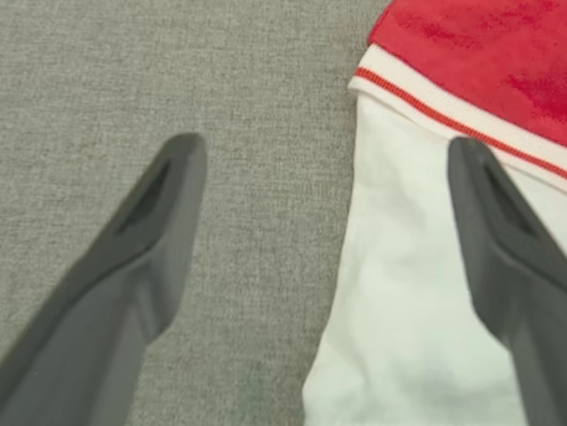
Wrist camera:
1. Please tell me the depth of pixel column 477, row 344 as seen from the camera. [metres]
The camera is 0.165 m from pixel column 477, row 344.
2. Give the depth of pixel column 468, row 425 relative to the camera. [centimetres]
Its depth is about 16.4 cm.
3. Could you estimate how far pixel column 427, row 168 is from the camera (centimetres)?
I'd say 18.5 cm.
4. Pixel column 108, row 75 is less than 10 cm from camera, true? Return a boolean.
false
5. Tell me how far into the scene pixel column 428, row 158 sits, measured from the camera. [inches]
I'd estimate 7.4 in.
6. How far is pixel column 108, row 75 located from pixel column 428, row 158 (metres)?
Roughly 0.117 m in a straight line.
